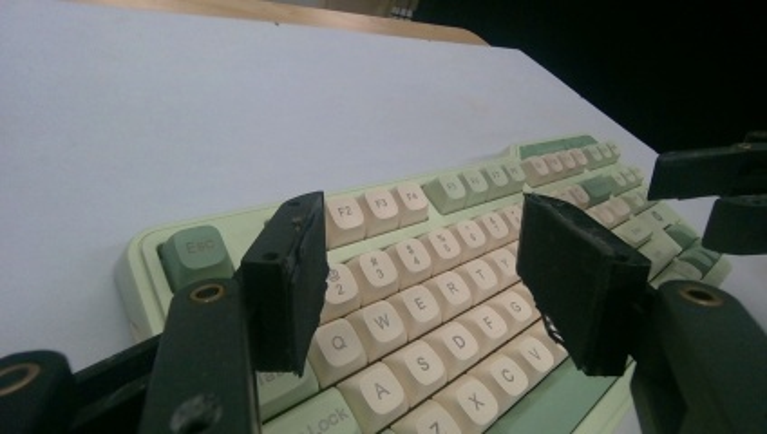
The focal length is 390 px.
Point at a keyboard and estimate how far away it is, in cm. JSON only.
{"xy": [438, 358], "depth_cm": 13.6}
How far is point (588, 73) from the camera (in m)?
0.932
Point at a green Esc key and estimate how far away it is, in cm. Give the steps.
Position in the image: (196, 257)
Opposite edges: (162, 265), (225, 248)
Apparent size = √((225 − 162)² + (265 − 248)²) = 65 px
Physical size ≈ 2.0 cm
Distance from the camera = focal length × physical size ÷ apparent size = 390 × 2.0 ÷ 65 = 12.0 cm
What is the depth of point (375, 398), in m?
0.118
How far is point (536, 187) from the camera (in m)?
0.251
